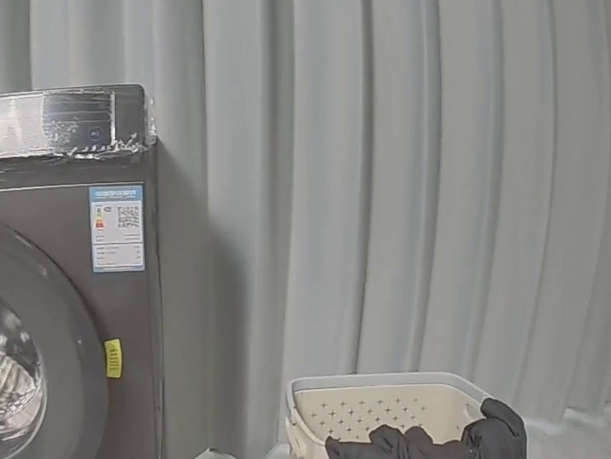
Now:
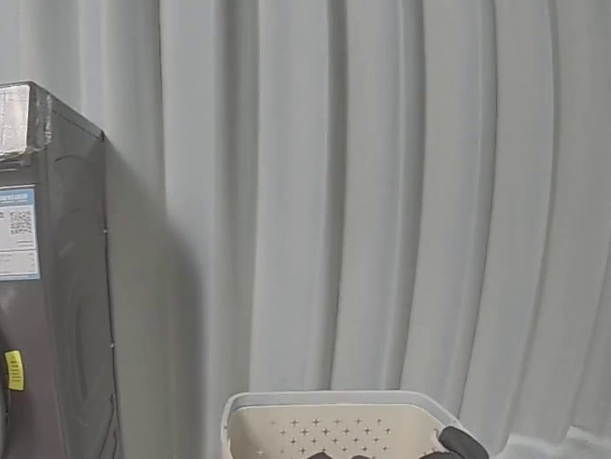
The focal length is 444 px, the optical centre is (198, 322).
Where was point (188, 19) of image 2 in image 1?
[232, 29]
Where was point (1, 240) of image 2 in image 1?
[107, 233]
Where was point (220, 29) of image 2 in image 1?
[265, 41]
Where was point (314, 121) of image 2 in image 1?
[348, 129]
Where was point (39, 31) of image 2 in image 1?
[87, 34]
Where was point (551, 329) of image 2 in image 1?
[549, 318]
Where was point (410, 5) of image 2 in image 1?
[431, 24]
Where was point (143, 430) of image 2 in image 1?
[185, 421]
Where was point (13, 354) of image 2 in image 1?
[113, 343]
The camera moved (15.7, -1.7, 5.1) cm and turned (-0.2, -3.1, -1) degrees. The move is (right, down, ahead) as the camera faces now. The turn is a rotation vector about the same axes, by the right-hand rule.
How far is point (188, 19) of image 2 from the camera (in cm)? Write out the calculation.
In image 1: (232, 29)
Lens distortion: too large to triangulate
Estimated depth: about 82.7 cm
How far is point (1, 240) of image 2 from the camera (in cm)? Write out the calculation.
In image 1: (107, 233)
Lens distortion: too large to triangulate
Estimated depth: about 51.5 cm
